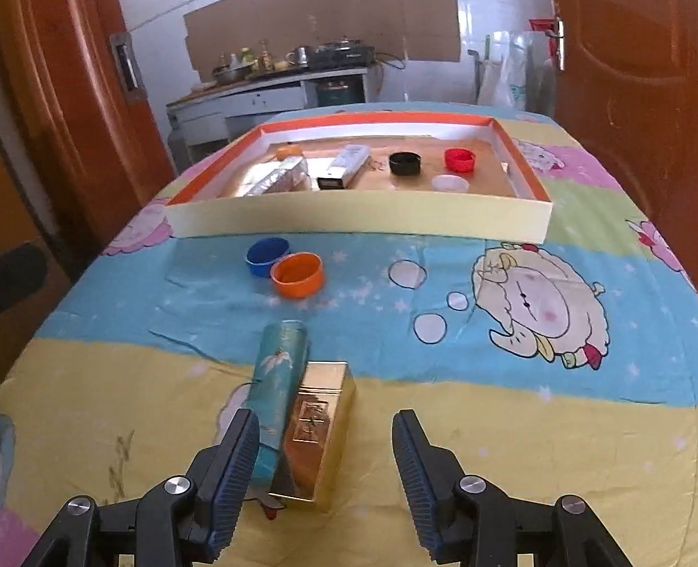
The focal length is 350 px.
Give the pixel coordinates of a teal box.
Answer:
(279, 387)

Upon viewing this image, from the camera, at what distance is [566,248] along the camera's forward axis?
0.213 m

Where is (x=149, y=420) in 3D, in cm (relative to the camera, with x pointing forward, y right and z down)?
(14.1, -9.8, 6.5)

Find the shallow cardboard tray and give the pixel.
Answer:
(362, 217)

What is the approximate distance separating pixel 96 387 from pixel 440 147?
14.92 inches

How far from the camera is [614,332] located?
154 millimetres

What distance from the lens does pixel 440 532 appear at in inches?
2.38

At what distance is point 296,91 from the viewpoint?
5.238 feet

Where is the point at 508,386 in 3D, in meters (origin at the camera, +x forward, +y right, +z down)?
(0.140, 0.072, 0.044)

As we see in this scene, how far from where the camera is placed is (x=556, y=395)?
0.132m

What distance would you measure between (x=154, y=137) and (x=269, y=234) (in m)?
0.262

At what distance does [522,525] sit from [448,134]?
407mm

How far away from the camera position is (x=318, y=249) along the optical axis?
23.1 cm

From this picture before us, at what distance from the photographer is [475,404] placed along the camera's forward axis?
0.135 metres

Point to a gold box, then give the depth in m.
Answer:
[317,432], 0.116 m

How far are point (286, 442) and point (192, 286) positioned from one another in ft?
0.470

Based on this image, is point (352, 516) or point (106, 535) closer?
point (106, 535)

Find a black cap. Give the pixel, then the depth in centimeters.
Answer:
[405, 163], 29.6 centimeters

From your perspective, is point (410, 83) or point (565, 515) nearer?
point (565, 515)

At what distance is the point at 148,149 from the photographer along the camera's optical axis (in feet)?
1.166

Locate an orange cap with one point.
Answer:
(297, 274)

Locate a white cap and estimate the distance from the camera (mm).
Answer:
(450, 184), 264 mm

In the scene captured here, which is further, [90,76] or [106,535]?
[90,76]
